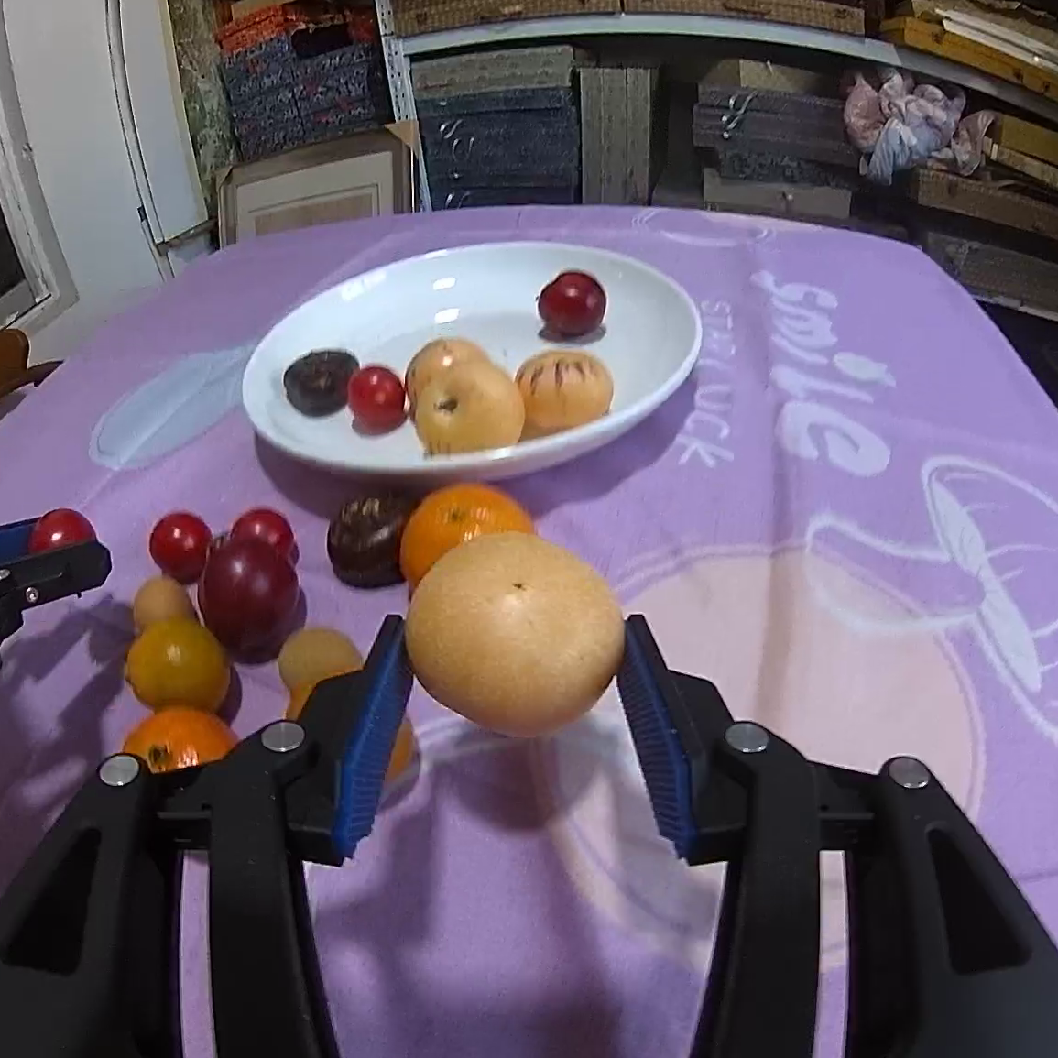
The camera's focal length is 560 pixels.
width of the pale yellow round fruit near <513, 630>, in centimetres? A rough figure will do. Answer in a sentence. The breadth of the pale yellow round fruit near <513, 630> is about 4 centimetres.
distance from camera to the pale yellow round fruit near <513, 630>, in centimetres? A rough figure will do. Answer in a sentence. The depth of the pale yellow round fruit near <513, 630> is 10 centimetres.
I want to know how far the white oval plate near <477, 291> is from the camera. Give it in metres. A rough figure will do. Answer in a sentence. The camera sees the white oval plate near <477, 291> at a depth of 0.38 metres.
